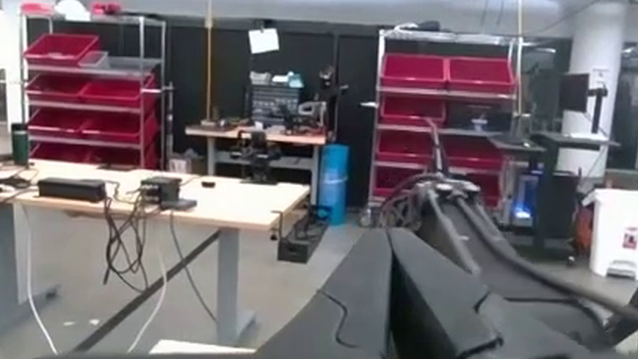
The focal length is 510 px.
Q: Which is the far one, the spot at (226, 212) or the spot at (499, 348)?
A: the spot at (226, 212)
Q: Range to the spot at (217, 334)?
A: 8.6 ft
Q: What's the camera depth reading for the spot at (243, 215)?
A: 6.8 ft
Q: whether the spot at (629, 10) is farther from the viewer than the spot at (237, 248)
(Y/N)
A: Y
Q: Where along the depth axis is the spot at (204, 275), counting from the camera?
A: 11.3 ft
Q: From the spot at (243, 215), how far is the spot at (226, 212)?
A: 0.3 ft
